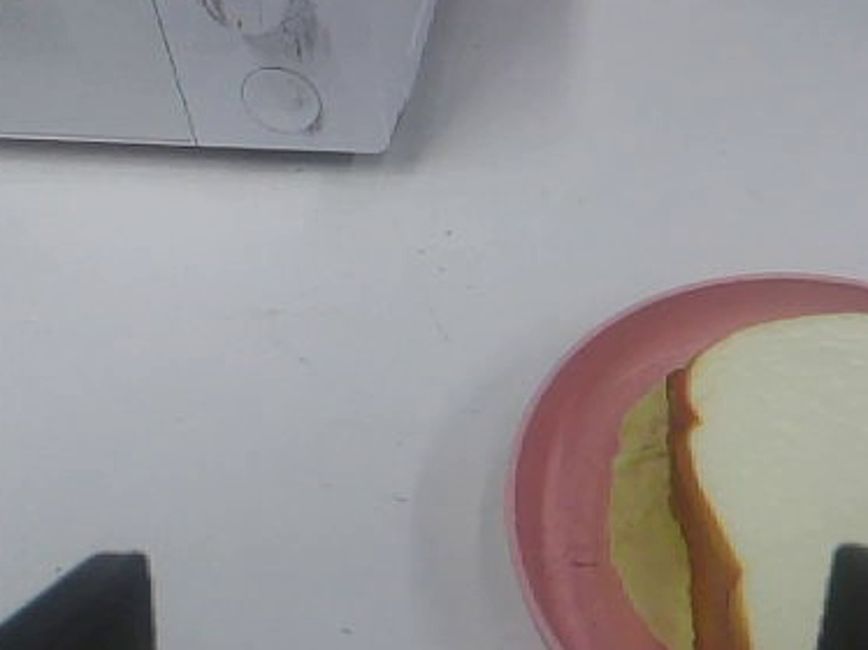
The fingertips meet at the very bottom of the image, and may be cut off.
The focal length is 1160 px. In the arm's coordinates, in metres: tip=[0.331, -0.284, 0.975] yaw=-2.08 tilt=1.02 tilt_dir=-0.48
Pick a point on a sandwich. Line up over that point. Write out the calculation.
Sandwich: at (834, 493)
Where the gripper would land: below the image
Gap right in the image: about 0.105 m
Gap up in the image: about 0.131 m
Image right, in the arm's axes = (cos(yaw), sin(yaw)) = (cos(-2.08), sin(-2.08)) = (-0.487, -0.873)
Image up, in the arm's axes = (-sin(yaw), cos(yaw)) = (0.873, -0.487)
Move = gap right * image right + gap up * image up = 0.105 * (-0.487, -0.873) + 0.131 * (0.873, -0.487) = (0.063, -0.155) m
Goal = tip + move = (0.331, -0.284) + (0.063, -0.155) = (0.394, -0.439) m
Length of the move = sqrt(0.063^2 + (-0.155)^2) = 0.167 m
Lined up already (within 0.02 m)? 0.167 >= 0.02, so no
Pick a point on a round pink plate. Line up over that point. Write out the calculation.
Round pink plate: at (567, 518)
Where the gripper would land: below the image
Gap right in the image: about 0.024 m
Gap up in the image: about 0.146 m
Image right, in the arm's axes = (cos(yaw), sin(yaw)) = (cos(-2.08), sin(-2.08)) = (-0.487, -0.873)
Image up, in the arm's axes = (-sin(yaw), cos(yaw)) = (0.873, -0.487)
Move = gap right * image right + gap up * image up = 0.024 * (-0.487, -0.873) + 0.146 * (0.873, -0.487) = (0.116, -0.092) m
Goal = tip + move = (0.331, -0.284) + (0.116, -0.092) = (0.447, -0.376) m
Length of the move = sqrt(0.116^2 + (-0.092)^2) = 0.148 m
Lined up already (within 0.02 m)? 0.148 >= 0.02, so no
